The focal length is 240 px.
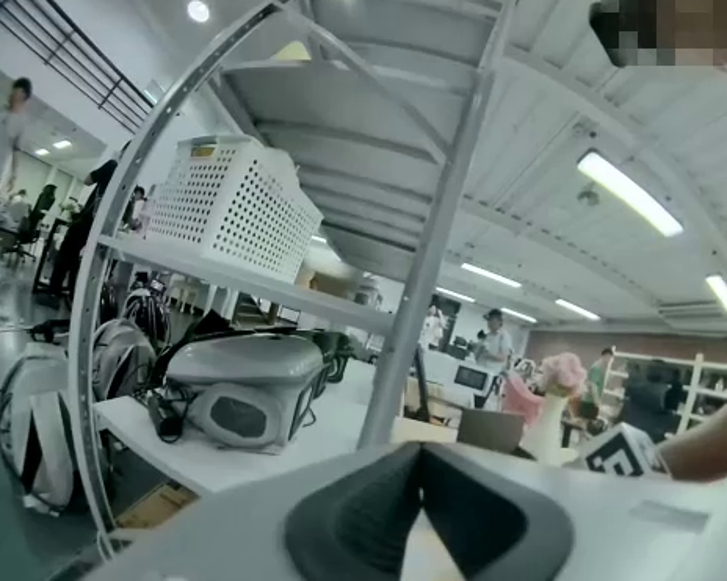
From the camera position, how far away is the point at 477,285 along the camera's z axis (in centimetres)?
424.8

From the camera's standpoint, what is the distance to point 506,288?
13.445 ft

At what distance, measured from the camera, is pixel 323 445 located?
560 millimetres

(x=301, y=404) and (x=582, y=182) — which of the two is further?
(x=582, y=182)

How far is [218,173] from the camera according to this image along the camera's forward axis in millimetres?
388

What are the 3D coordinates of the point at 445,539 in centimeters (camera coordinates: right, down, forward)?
(3.0, 10.6, 6.3)

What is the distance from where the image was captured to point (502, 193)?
8.045 ft

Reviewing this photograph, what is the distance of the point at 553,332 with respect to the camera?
14.207 feet

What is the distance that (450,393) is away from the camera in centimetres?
168.9

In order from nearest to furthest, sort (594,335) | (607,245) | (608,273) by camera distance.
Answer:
1. (607,245)
2. (608,273)
3. (594,335)

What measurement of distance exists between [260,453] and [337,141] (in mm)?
798

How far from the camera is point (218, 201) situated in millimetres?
382

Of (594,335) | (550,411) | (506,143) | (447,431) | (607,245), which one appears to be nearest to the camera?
(550,411)

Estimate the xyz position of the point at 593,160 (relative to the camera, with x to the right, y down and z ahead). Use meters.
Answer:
(1.521, -1.008, 1.097)

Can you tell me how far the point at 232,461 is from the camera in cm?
39.1

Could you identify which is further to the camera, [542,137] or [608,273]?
[608,273]

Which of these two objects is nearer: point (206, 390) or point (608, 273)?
point (206, 390)

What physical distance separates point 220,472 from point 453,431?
60.6 centimetres

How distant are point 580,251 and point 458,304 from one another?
2.463 meters

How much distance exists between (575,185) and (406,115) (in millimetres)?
2603

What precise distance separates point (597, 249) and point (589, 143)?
72.92 inches

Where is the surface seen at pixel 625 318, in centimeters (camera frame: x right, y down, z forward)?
(525.0, 36.7, 297.1)

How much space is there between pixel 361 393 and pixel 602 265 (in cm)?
392.6
